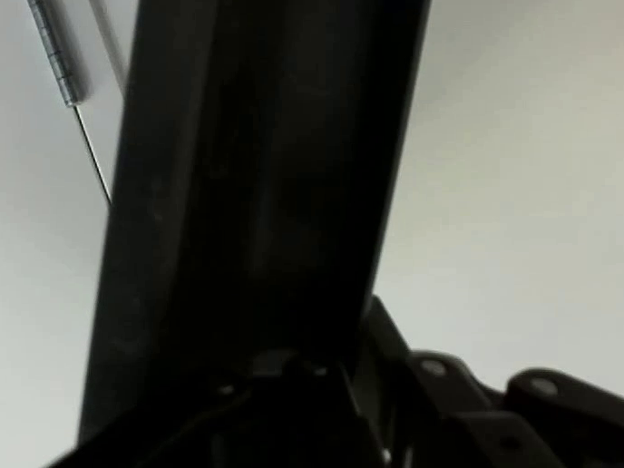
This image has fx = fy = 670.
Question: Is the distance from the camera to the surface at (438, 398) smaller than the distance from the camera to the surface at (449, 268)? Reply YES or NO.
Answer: YES

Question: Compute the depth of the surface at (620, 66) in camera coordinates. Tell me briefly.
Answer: 72.2 centimetres.

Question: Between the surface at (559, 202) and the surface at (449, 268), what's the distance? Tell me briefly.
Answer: Somewhere around 12.9 centimetres.

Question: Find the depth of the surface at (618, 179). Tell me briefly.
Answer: About 72.8 centimetres from the camera.

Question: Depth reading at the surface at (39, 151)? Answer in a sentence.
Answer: The depth is 63.7 centimetres.

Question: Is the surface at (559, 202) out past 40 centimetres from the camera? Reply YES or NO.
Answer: YES

